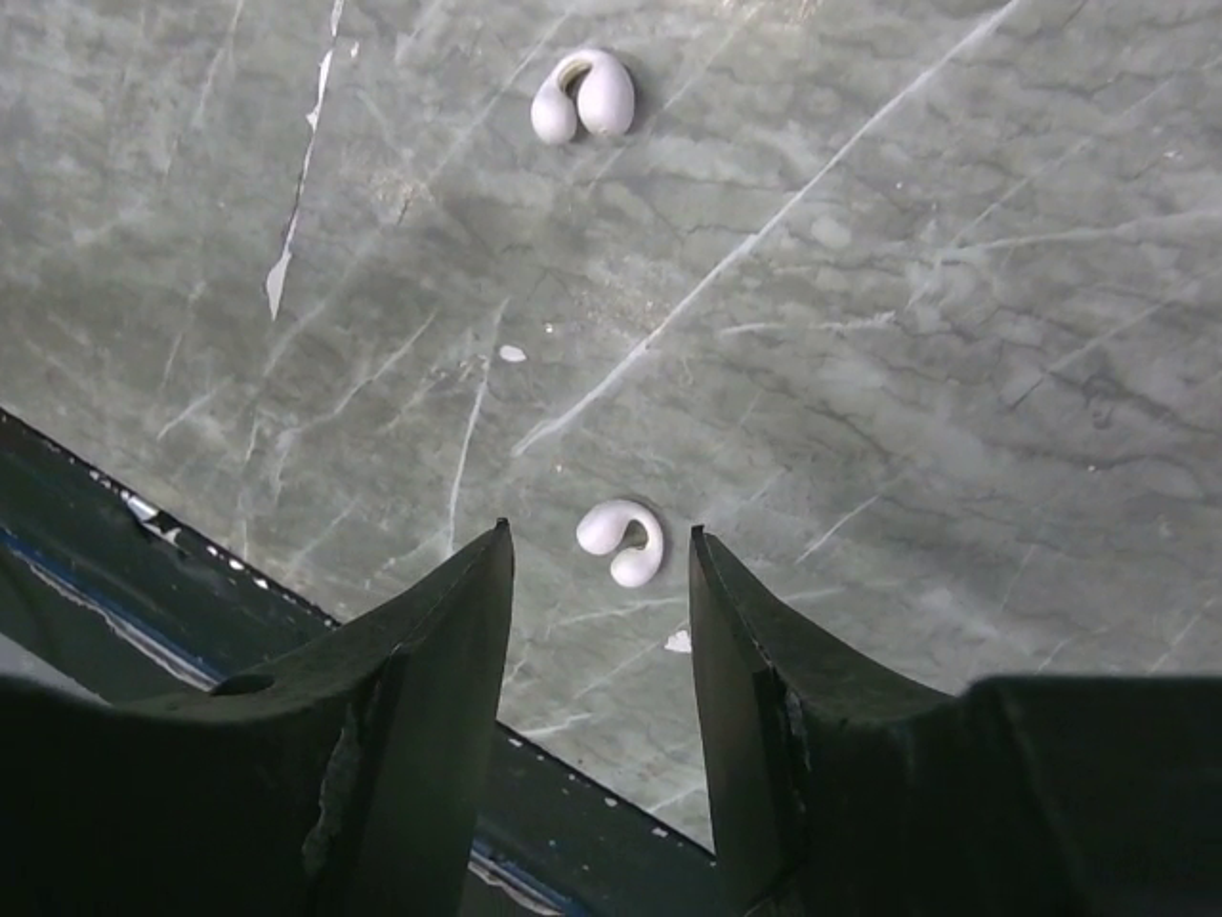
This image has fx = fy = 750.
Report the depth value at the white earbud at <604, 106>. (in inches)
7.3 inches
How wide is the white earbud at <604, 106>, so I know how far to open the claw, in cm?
2.7 centimeters
